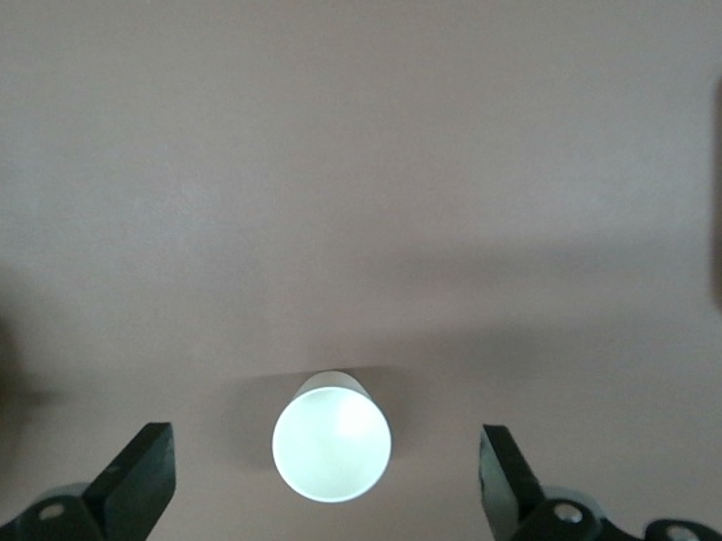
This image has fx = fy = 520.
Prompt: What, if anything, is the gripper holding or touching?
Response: Nothing; the gripper is open.

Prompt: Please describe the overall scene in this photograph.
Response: A pale, round-topped object resembling a cup or cylinder stands on a plain greyish-beige surface. Two black gripper fingers extend into view from the lower left and lower right corners. Soft shadows fall across the surface, and dark blurred areas appear at the left and right edges.

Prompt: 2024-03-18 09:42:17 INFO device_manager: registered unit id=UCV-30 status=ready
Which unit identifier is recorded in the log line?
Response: The recorded unit identifier is UCV-30.

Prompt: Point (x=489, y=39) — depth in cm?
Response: 41.2 cm

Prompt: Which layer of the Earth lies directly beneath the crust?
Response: The mantle.

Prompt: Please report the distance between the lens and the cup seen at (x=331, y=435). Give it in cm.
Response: 33.8 cm

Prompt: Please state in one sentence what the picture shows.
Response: The picture shows a whitish, cup-like object on a plain surface, with the black fingers of an open gripper on either side.

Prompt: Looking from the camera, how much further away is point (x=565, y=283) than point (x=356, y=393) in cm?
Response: 9.0 cm

